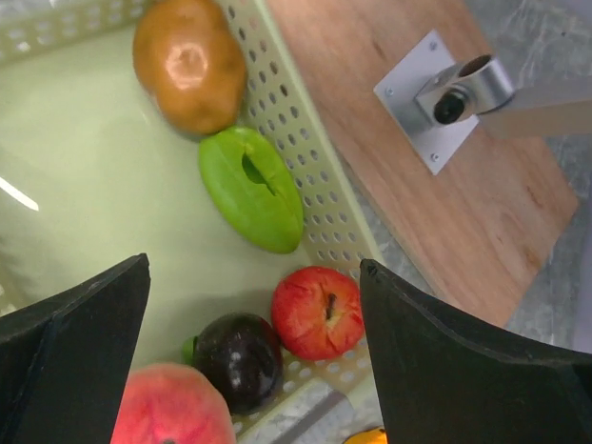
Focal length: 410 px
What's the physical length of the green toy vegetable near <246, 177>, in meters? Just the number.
0.09

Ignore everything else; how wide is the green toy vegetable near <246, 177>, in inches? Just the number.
2

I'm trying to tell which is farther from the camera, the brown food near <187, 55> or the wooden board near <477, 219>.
wooden board

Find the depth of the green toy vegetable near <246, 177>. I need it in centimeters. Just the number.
27

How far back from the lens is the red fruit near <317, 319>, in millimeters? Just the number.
268

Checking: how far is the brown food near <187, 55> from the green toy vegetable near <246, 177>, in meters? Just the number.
0.08

